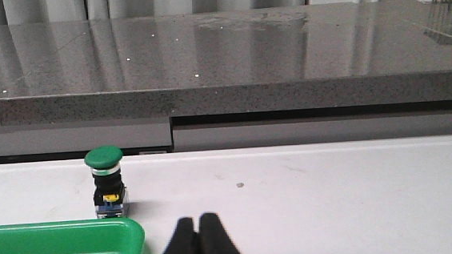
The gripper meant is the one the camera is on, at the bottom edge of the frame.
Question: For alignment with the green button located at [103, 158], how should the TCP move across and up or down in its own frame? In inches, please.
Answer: The sideways and vertical offset from the gripper's axis to the green button located at [103, 158] is 3.8 in left and 3.5 in down.

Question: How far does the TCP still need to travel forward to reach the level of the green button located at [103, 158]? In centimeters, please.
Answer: Only counting the approach direction, the green button located at [103, 158] is forward of the fingertip plane by 26.6 cm.

